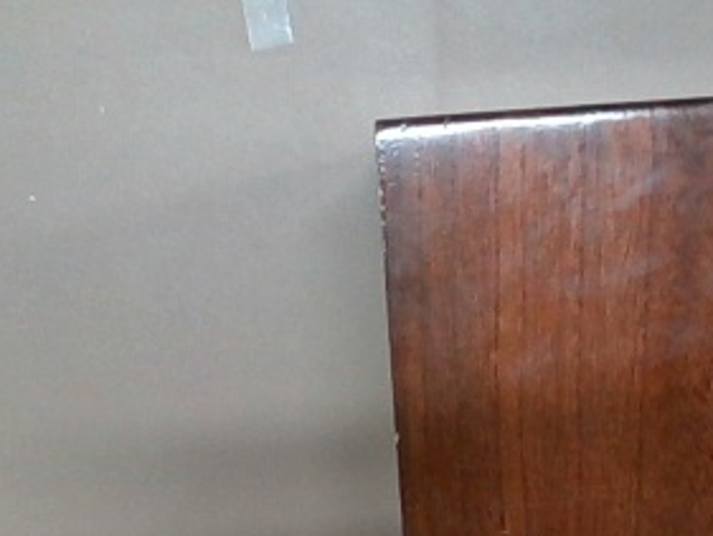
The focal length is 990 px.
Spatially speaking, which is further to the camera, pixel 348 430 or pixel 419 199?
pixel 348 430

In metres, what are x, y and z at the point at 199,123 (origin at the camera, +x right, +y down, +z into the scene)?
(-0.088, -0.080, 0.557)

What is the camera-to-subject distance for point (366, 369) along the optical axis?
562 mm

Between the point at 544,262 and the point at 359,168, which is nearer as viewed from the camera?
the point at 544,262

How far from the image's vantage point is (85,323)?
0.566 metres

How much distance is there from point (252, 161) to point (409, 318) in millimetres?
235

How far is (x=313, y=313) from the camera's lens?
56.1 centimetres

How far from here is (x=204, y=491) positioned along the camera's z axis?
569mm

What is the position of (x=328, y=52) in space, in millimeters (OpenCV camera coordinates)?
(-15, -118, 552)

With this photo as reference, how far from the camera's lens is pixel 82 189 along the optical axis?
562 millimetres

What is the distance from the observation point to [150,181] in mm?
560

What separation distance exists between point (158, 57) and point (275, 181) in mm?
94

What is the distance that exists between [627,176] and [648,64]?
226mm

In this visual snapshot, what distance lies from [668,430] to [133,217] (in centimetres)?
33.1

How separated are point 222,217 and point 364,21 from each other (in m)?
0.133

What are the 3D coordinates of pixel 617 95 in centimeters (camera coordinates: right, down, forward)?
(14.4, -9.5, 54.8)

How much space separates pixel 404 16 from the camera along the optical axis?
0.550 metres

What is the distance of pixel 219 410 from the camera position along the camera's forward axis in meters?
0.566

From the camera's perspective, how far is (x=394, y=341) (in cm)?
35.0

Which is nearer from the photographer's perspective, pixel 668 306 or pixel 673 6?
pixel 668 306

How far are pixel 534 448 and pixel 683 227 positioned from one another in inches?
3.71
